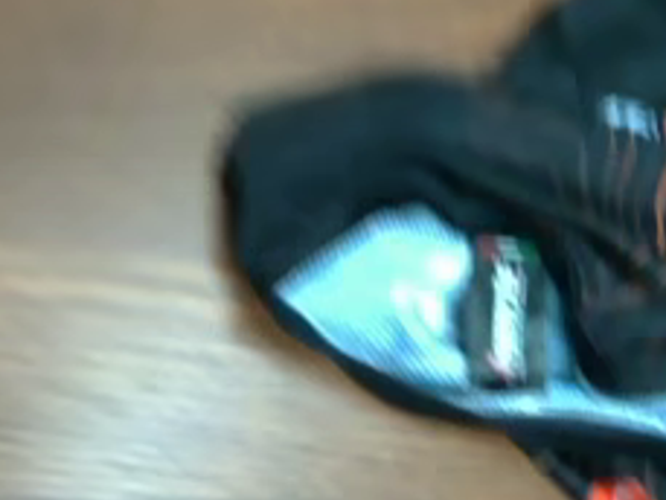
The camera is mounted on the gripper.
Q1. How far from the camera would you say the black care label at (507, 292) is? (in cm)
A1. approximately 31.9 centimetres

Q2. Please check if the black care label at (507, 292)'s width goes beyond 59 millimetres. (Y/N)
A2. N

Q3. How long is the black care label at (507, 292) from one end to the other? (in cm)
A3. approximately 5.1 centimetres

